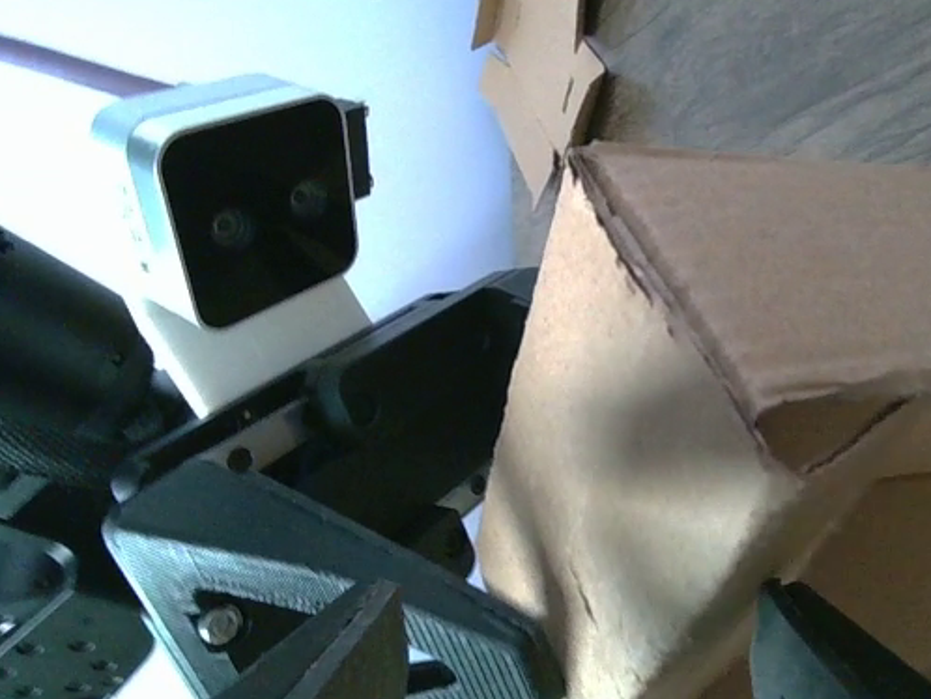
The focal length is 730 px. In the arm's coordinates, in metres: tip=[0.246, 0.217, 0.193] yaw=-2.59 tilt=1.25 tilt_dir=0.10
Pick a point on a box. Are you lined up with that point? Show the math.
Box: at (864, 380)
Going straight down, the gripper lands at: (601, 621)
Error right in the image ≈ 0.034 m
Error up in the image ≈ 0.033 m
Image right, in the arm's axes = (cos(yaw), sin(yaw)) = (cos(-2.59), sin(-2.59)) = (-0.852, -0.524)
Image up, in the arm's axes = (-sin(yaw), cos(yaw)) = (0.524, -0.852)
Move = error right · image right + error up · image up = 0.034 · (-0.852, -0.524) + 0.033 · (0.524, -0.852) = (-0.012, -0.046) m
Goal = tip + move = (0.246, 0.217) + (-0.012, -0.046) = (0.234, 0.171) m
Distance to move = √((-0.012)² + (-0.046)²) = 0.048 m
Lined up (within 0.02 m)? 0.048 ≥ 0.02, so no
